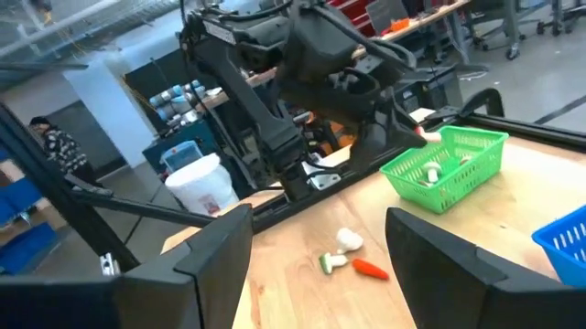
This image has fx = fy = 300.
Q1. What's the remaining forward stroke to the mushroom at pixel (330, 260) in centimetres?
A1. The axial distance from the jaws to the mushroom at pixel (330, 260) is 24.2 cm.

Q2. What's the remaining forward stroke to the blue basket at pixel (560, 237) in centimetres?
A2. The axial distance from the jaws to the blue basket at pixel (560, 237) is 13.0 cm.

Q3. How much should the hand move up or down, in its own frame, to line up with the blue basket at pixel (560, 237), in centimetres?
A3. In gripper coordinates, the vertical correction needed to align with the blue basket at pixel (560, 237) is 9.7 cm down.

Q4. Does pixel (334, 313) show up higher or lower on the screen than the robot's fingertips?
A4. Pixel (334, 313) is lower in the picture.

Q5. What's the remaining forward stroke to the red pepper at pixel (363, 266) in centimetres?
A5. The axial distance from the jaws to the red pepper at pixel (363, 266) is 21.6 cm.

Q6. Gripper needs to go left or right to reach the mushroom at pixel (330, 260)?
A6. Relative to my fingers, the mushroom at pixel (330, 260) is on my right.

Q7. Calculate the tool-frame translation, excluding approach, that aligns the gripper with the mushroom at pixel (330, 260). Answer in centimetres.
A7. To line the gripper up with the mushroom at pixel (330, 260) in its own frame, it should move 4.1 cm right and 21.2 cm down.

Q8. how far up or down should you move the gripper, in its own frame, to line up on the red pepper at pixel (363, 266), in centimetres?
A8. For the arm to point straight at the red pepper at pixel (363, 266), its up/down shift in the end effector's frame is 20.0 cm down.

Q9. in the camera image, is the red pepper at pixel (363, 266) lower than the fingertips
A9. Yes.

